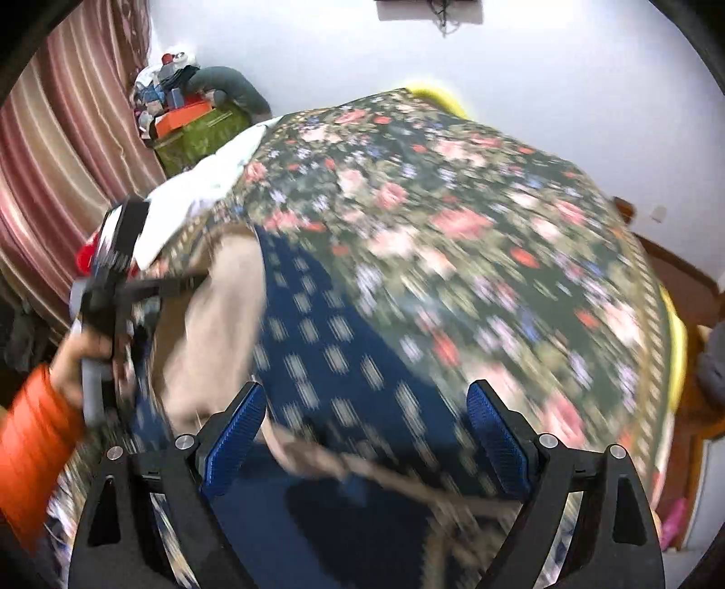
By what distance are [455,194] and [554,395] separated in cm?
30.5

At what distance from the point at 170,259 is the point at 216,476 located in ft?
1.331

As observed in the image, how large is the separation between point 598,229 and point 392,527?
38.7 centimetres

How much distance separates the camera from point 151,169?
1.126 meters

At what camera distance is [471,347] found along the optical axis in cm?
19.2

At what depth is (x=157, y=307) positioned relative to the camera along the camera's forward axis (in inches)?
11.46

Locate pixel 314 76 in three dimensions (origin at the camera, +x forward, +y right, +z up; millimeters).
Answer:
(1000, -247, 1114)

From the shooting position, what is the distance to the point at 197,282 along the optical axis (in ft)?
0.931

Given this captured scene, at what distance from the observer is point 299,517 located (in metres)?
0.152

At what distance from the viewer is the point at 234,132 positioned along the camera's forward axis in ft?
3.926

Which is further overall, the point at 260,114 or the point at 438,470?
the point at 260,114

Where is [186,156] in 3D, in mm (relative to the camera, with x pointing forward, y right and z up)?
(1075, -937, 777)

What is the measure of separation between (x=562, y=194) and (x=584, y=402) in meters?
0.292

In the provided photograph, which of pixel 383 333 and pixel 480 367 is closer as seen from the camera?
pixel 480 367

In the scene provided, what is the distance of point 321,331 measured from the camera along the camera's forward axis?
22.9cm

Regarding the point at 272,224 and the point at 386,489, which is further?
the point at 272,224

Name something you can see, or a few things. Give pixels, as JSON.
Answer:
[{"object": "orange sleeve", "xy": [41, 435]}, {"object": "striped curtain", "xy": [55, 172]}]

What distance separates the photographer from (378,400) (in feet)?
0.623
